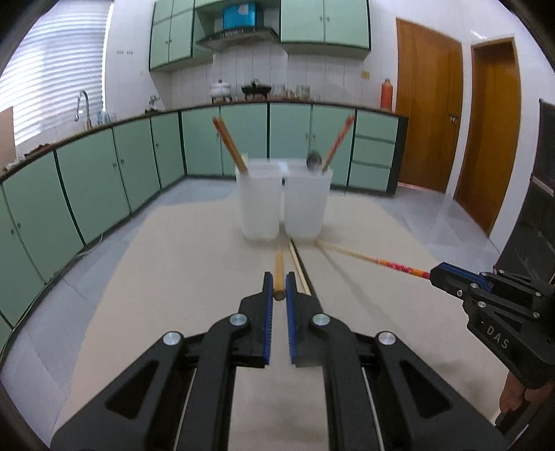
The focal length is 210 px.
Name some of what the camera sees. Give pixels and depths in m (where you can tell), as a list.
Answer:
- plain wooden chopstick [278,269]
- beige table [156,278]: 0.275 m

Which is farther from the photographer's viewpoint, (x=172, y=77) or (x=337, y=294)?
(x=172, y=77)

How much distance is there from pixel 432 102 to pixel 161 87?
123.12 inches

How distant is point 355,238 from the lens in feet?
1.216

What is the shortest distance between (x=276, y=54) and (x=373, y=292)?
2.412m

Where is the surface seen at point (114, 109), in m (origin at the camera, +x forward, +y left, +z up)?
(1.353, 1.596, 1.143)

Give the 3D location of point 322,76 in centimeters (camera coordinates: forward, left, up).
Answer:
(176.7, -44.1, 155.2)

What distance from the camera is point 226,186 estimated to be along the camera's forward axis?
1911 mm

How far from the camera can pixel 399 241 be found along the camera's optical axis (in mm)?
363

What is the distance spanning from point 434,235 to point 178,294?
1662 millimetres

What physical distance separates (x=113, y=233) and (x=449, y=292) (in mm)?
1745

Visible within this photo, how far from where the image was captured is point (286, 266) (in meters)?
0.307

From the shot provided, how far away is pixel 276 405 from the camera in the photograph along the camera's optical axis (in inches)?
5.66

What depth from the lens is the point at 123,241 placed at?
1154 mm

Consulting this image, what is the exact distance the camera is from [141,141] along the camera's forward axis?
1343 millimetres

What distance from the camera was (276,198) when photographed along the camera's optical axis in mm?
325

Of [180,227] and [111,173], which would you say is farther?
[111,173]

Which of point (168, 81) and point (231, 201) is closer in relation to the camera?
point (231, 201)
